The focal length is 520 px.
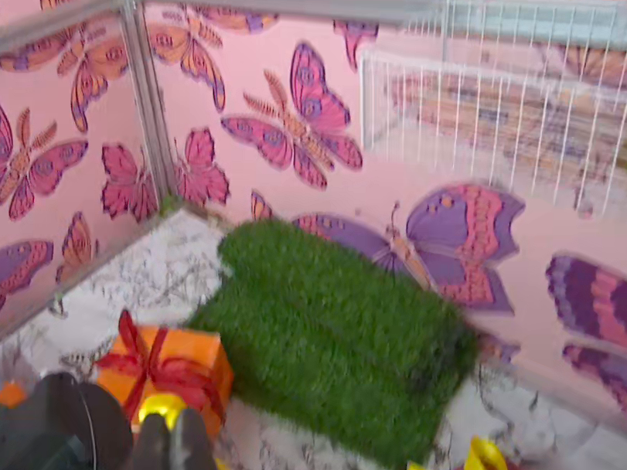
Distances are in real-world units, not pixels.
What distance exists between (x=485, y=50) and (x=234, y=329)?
44.0 cm

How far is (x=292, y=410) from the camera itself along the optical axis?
663mm

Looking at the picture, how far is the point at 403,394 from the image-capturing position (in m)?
0.676

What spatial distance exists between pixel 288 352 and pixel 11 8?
59.3cm

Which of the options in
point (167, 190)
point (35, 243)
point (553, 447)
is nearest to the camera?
point (553, 447)

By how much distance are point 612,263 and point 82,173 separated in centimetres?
72.7

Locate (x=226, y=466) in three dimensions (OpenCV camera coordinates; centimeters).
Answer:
(-10.3, 23.7, 61.9)

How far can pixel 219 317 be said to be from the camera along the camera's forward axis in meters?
0.754

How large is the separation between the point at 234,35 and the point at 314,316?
379 millimetres

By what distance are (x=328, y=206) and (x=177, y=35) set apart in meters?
0.349

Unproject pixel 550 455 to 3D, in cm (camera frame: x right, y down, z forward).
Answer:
(22.2, 19.9, 65.1)

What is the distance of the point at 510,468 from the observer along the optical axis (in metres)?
0.553

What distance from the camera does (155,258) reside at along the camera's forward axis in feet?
2.854

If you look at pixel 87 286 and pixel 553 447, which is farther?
pixel 87 286

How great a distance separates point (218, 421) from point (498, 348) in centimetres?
35.9

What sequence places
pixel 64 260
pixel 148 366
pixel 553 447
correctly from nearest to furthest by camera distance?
pixel 148 366, pixel 553 447, pixel 64 260

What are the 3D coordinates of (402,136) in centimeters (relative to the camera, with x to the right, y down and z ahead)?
(9.8, -11.2, 65.9)

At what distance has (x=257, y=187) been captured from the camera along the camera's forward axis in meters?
0.876

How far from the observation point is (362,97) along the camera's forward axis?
670 millimetres

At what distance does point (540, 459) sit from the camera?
64.7cm

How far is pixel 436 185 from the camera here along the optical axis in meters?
0.685

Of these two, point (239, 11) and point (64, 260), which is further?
point (64, 260)

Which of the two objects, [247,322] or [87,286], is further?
[87,286]
